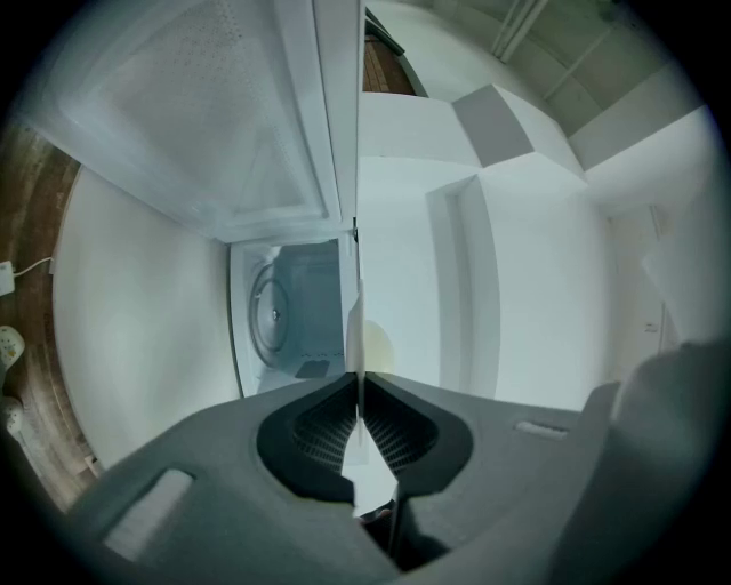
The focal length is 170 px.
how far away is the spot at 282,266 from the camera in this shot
about 45.0 centimetres
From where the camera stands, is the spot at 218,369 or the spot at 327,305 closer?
the spot at 218,369
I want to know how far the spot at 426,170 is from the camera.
about 51.4 centimetres
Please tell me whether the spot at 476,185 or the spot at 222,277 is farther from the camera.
the spot at 476,185
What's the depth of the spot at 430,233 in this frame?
about 65.3 centimetres
